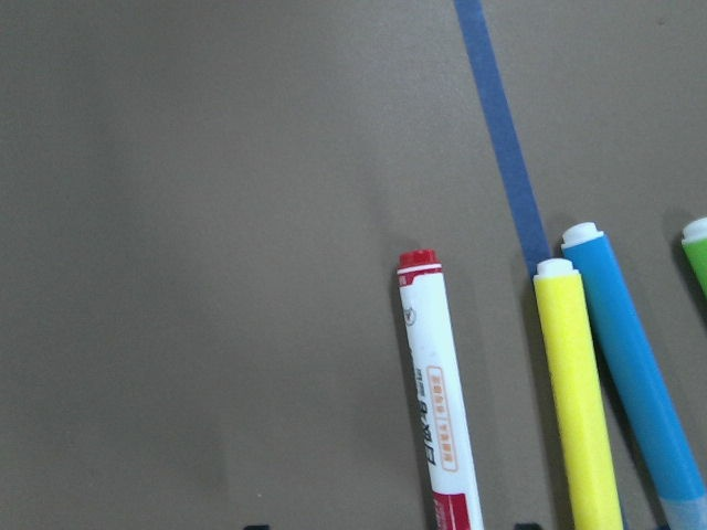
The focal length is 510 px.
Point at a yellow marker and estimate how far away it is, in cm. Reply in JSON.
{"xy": [558, 282], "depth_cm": 17.1}
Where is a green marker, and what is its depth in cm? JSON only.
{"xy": [696, 231], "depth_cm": 17.7}
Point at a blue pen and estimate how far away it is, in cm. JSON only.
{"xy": [616, 326], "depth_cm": 17.2}
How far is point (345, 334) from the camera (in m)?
0.180
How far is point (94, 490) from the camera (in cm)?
17.3
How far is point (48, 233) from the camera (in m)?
0.180
